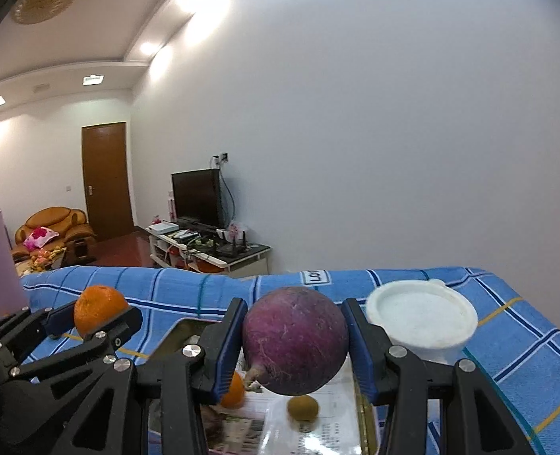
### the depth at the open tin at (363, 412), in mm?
162

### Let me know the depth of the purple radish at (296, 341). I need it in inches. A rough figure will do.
3

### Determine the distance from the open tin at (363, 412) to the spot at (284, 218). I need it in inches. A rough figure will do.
53

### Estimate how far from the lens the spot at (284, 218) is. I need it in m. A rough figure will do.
1.50

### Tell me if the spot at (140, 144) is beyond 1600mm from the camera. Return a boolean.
true

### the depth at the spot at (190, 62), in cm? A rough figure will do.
194

